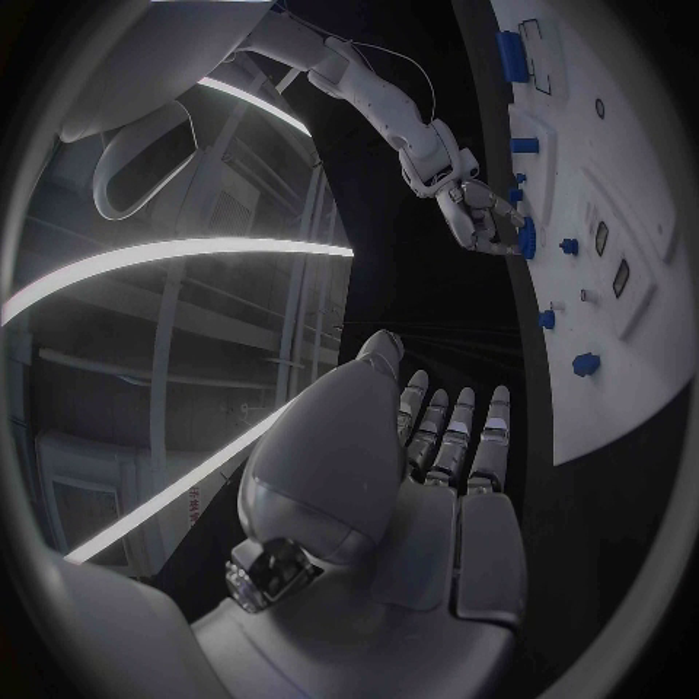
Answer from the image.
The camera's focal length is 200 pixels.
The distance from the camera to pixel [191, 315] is 161 centimeters.
